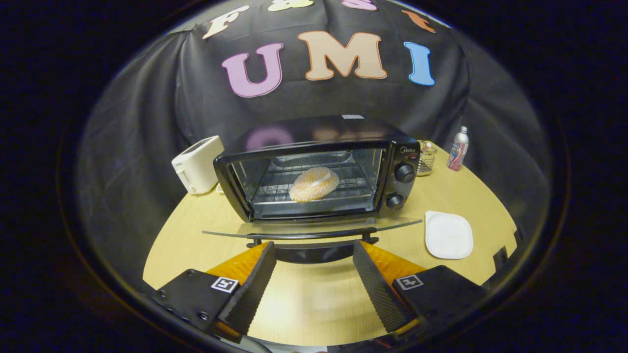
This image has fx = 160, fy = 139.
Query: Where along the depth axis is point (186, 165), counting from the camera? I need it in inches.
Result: 15.0 inches.
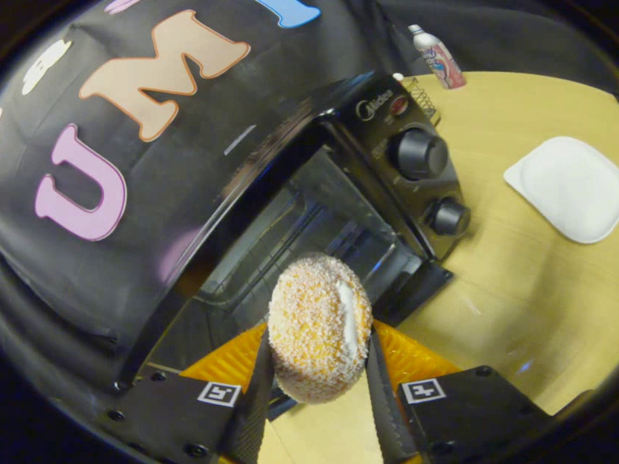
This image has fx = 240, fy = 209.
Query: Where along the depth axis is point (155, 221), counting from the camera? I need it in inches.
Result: 20.6 inches.
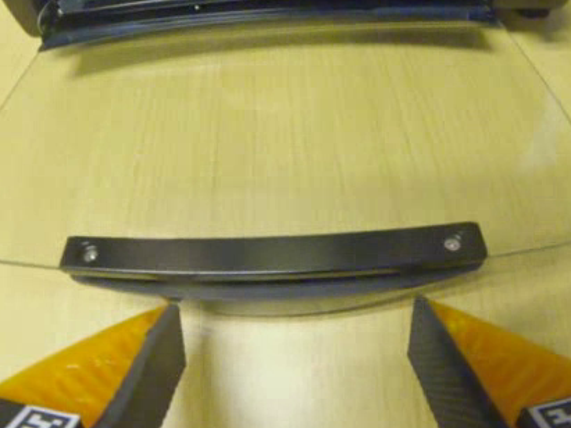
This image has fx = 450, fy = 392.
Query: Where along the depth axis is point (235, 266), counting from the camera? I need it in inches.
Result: 6.3 inches.
